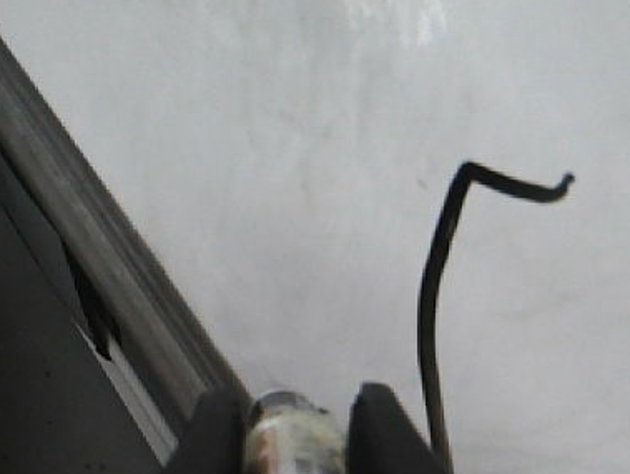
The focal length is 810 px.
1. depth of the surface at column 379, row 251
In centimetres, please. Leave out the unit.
18.9
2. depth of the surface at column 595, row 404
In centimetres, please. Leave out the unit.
16.5
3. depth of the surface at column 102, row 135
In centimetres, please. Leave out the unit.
23.3
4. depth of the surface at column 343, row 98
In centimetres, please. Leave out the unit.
19.3
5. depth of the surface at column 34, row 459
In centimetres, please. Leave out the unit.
106.8
